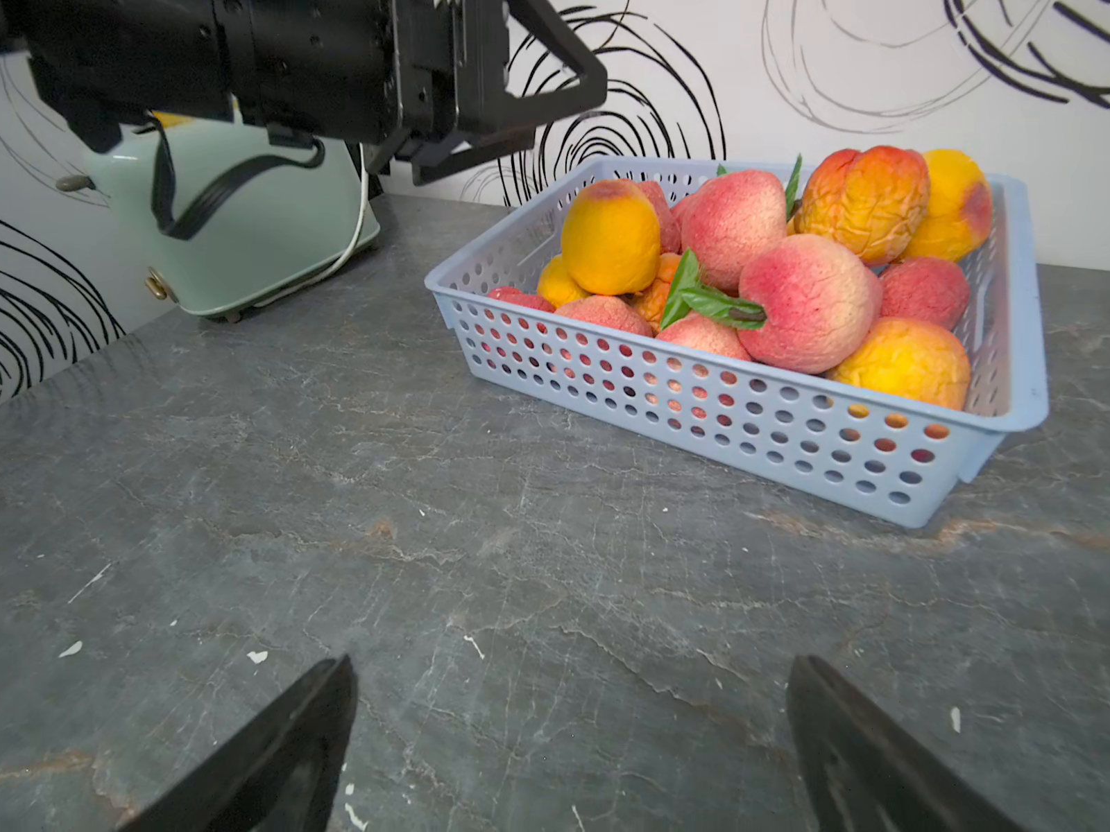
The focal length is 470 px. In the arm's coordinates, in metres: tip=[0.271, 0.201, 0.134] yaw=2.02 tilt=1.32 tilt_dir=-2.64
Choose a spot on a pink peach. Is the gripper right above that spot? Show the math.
Pink peach: pixel (814, 287)
Going straight down, the gripper lands at: (626, 819)
Offset right in the picture ~ 0.112 m
Offset up in the picture ~ 0.170 m
Picture right, in the arm's axes = (cos(yaw), sin(yaw)) = (cos(2.02), sin(2.02)) = (-0.434, 0.901)
Picture up, in the arm's axes = (-sin(yaw), cos(yaw)) = (-0.901, -0.434)
Move = offset right * picture right + offset up * picture up = 0.112 * (-0.434, 0.901) + 0.170 * (-0.901, -0.434) = (-0.202, 0.027) m
Target = tip + move = (0.271, 0.201) + (-0.202, 0.027) = (0.069, 0.228) m
Length of the move = sqrt((-0.202)**2 + 0.027**2) = 0.204 m
Lined up (within 0.02 m)? 0.204 >= 0.02, so no
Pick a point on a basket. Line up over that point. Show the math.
Basket: pixel (878, 452)
Going straight down, the gripper lands at: (626, 819)
Offset right in the picture ~ 0.132 m
Offset up in the picture ~ 0.118 m
Picture right, in the arm's axes = (cos(yaw), sin(yaw)) = (cos(2.02), sin(2.02)) = (-0.434, 0.901)
Picture up, in the arm's axes = (-sin(yaw), cos(yaw)) = (-0.901, -0.434)
Move = offset right * picture right + offset up * picture up = 0.132 * (-0.434, 0.901) + 0.118 * (-0.901, -0.434) = (-0.164, 0.068) m
Target = tip + move = (0.271, 0.201) + (-0.164, 0.068) = (0.107, 0.269) m
Length of the move = sqrt((-0.164)**2 + 0.068**2) = 0.178 m
Lined up before moving (within 0.02 m)? 0.178 >= 0.02, so no
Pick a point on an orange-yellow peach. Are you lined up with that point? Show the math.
Orange-yellow peach: pixel (864, 200)
Going straight down, the gripper lands at: (626, 819)
Offset right in the picture ~ 0.166 m
Offset up in the picture ~ 0.242 m
Picture right, in the arm's axes = (cos(yaw), sin(yaw)) = (cos(2.02), sin(2.02)) = (-0.434, 0.901)
Picture up, in the arm's axes = (-sin(yaw), cos(yaw)) = (-0.901, -0.434)
Move = offset right * picture right + offset up * picture up = 0.166 * (-0.434, 0.901) + 0.242 * (-0.901, -0.434) = (-0.290, 0.045) m
Target = tip + move = (0.271, 0.201) + (-0.290, 0.045) = (-0.019, 0.246) m
Length of the move = sqrt((-0.290)**2 + 0.045**2) = 0.293 m
Lined up (within 0.02 m)? 0.293 >= 0.02, so no
